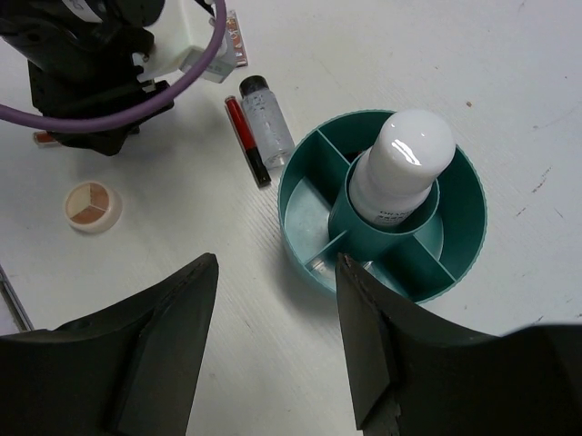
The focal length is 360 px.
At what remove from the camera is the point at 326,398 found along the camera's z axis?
0.990 feet

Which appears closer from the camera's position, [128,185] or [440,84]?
[128,185]

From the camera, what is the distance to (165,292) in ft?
0.331

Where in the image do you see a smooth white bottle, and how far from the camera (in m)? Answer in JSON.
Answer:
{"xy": [400, 163], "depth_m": 0.165}

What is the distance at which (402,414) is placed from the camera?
0.069 meters

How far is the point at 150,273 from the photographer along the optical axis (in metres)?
0.330

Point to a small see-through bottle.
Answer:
(266, 123)

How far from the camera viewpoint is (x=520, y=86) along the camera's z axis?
390mm

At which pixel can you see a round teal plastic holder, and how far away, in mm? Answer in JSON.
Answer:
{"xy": [476, 214], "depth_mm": 261}

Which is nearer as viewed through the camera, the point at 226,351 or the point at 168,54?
the point at 168,54

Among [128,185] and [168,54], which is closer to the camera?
[168,54]

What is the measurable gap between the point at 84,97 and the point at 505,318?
396 millimetres

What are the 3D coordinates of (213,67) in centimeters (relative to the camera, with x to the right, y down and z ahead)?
(-6.2, -12.4, 28.2)

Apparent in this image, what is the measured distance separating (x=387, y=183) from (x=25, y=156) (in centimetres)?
37.3

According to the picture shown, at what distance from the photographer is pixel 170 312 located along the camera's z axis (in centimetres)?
9.3

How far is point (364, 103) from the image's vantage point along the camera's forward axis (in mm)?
382

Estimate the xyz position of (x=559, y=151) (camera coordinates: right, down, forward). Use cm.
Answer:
(28.1, -7.6, 36.9)

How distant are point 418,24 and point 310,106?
17.0cm

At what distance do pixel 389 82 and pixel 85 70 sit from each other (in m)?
0.294

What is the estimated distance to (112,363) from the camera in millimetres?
64
